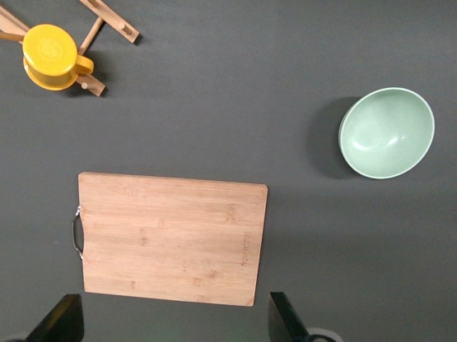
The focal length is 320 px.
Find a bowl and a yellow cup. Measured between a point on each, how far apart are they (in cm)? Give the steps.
Bowl: at (385, 132), depth ≈ 51.2 cm
Yellow cup: at (51, 55), depth ≈ 42.2 cm
Offset across the image ≈ 50.6 cm
Depth offset = 51.2 - 42.2 = 9.0 cm
Distance = √(offset across the image² + depth offset²) = √(50.6² + 9.0²) = 51.4 cm
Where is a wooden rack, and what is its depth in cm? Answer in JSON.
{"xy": [97, 25], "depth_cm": 49.6}
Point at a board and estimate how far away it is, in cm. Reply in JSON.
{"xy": [171, 238], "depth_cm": 58.0}
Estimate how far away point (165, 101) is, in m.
0.529
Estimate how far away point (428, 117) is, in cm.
46.2
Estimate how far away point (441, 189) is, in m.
0.539
